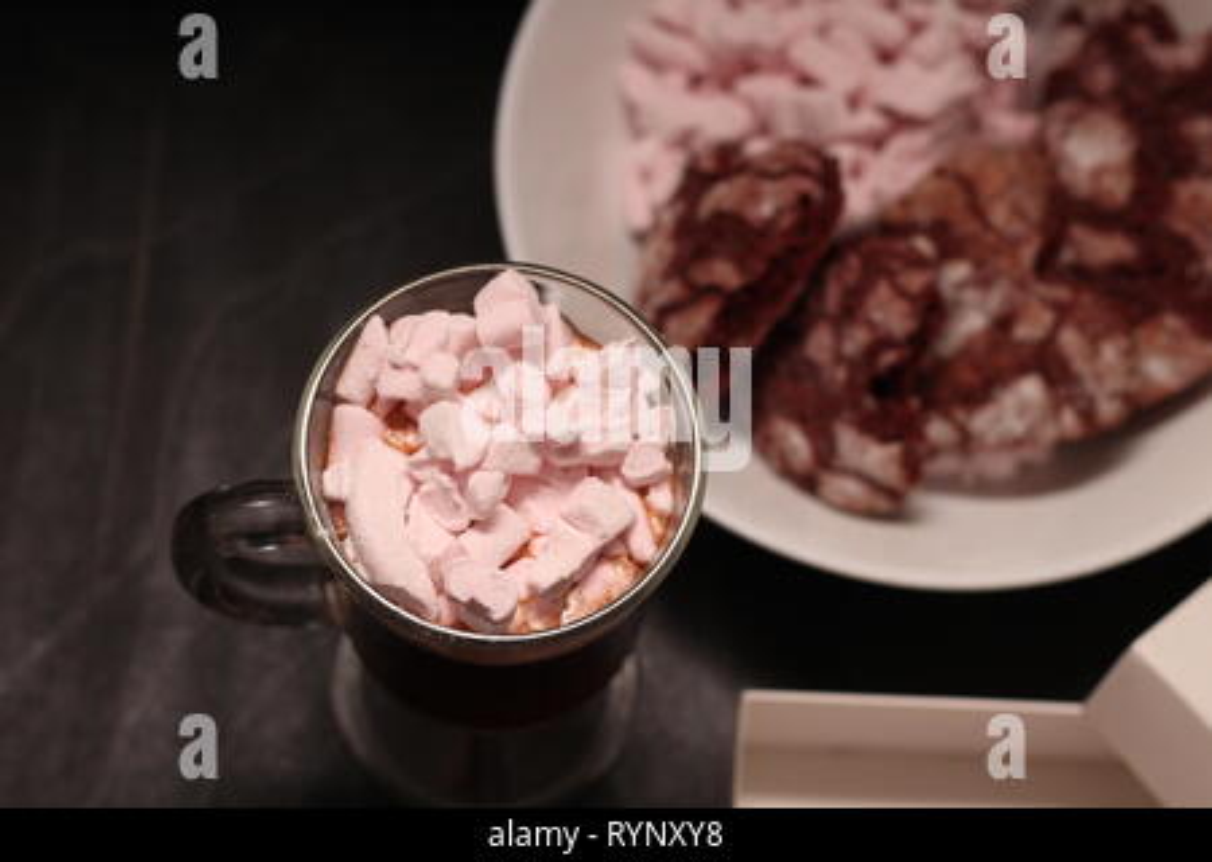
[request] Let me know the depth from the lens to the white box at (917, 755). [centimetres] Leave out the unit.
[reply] 61.5
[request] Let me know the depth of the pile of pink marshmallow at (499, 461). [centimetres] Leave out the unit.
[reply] 48.1
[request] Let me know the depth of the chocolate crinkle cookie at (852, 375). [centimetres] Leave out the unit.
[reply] 60.2
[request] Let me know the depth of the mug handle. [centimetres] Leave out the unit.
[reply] 53.6
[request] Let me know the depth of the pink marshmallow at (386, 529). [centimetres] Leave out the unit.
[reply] 48.2
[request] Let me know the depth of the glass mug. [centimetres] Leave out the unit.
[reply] 51.8
